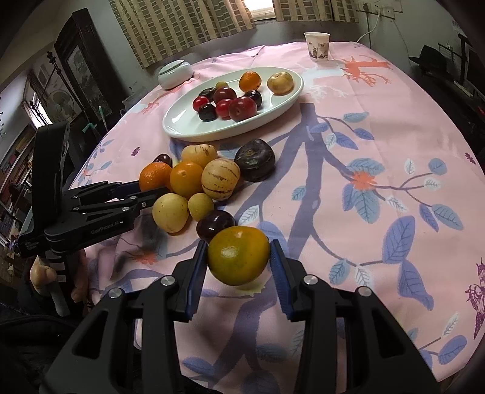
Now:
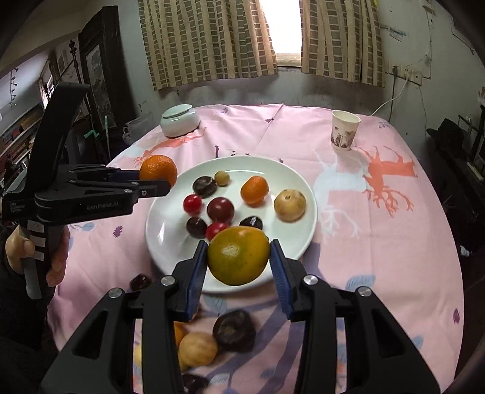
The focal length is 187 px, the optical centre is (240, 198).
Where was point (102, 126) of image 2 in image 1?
[98, 117]
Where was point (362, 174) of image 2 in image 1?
[339, 68]
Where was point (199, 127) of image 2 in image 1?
[193, 76]
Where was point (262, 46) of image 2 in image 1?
[236, 6]
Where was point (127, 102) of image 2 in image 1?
[118, 88]
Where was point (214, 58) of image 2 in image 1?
[193, 26]
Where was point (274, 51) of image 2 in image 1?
[248, 9]
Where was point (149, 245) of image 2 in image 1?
[167, 130]
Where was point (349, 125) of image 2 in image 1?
[320, 38]
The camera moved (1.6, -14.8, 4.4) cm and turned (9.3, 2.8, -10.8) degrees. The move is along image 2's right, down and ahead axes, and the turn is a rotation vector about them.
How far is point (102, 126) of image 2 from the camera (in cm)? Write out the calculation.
In image 1: (98, 117)
Lens distortion: too large to triangulate
Depth by eye ≈ 138.7 cm
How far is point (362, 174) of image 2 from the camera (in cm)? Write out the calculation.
In image 1: (339, 68)
Lens distortion: too large to triangulate
Depth by eye ≈ 30.8 cm
